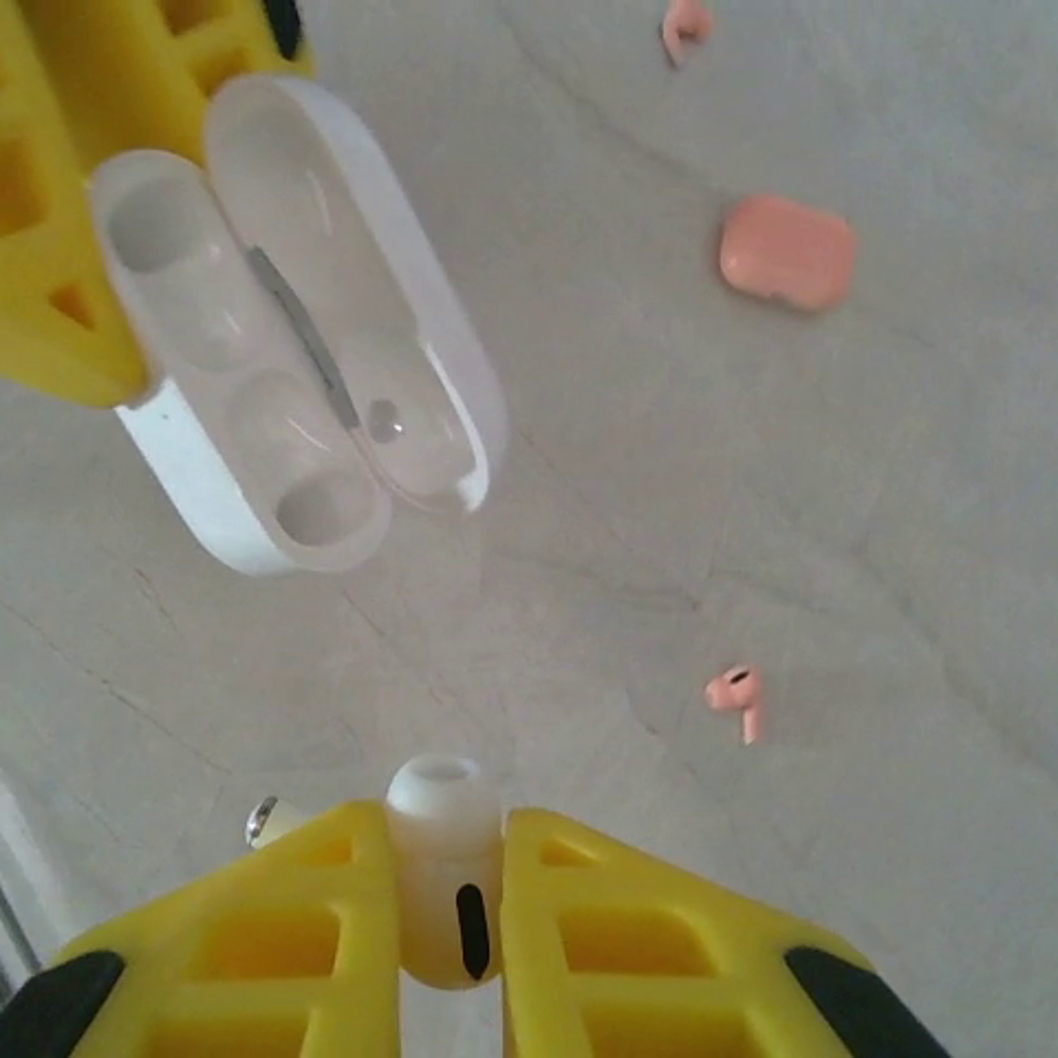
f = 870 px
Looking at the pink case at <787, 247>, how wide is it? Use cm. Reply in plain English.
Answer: The real width of the pink case at <787, 247> is roughly 5.9 centimetres.
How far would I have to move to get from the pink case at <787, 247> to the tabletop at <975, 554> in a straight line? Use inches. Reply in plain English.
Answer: The distance separating the pink case at <787, 247> and the tabletop at <975, 554> is roughly 6.3 inches.
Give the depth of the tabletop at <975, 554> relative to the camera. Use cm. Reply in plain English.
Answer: The tabletop at <975, 554> has a depth from the camera of 38.4 centimetres.
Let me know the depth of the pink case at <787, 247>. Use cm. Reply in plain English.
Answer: The pink case at <787, 247> appears at a camera distance of 37.6 centimetres.
